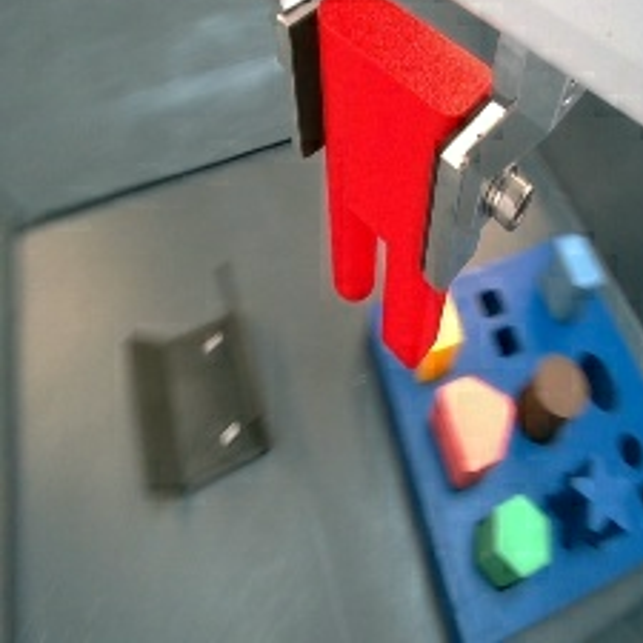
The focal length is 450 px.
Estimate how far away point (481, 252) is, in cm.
52.4
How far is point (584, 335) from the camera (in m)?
0.428
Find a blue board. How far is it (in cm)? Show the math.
Location: (624, 435)
Opposite edges: (412, 488), (640, 375)
Apparent size = sqrt((640 - 412)^2 + (488 - 375)^2) = 254 px
Actual size: about 23.1 cm
Depth = focal length * actual size / apparent size = 450 * 23.1 / 254 = 40.9 cm
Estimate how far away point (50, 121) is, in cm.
50.8
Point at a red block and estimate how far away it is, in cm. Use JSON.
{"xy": [395, 87], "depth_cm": 11.5}
